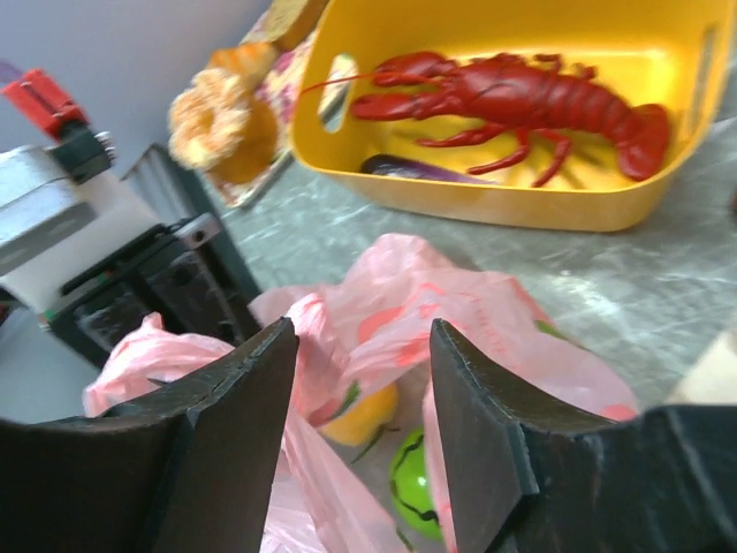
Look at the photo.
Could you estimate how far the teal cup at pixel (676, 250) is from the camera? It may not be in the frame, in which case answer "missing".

missing

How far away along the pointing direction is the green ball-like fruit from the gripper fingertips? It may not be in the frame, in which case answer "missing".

0.8 cm

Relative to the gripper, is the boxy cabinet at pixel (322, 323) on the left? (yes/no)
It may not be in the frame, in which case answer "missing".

missing

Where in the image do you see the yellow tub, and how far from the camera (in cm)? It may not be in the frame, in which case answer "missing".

(484, 202), 34.4 cm

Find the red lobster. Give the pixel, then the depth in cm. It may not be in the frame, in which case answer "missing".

(518, 97), 36.0 cm

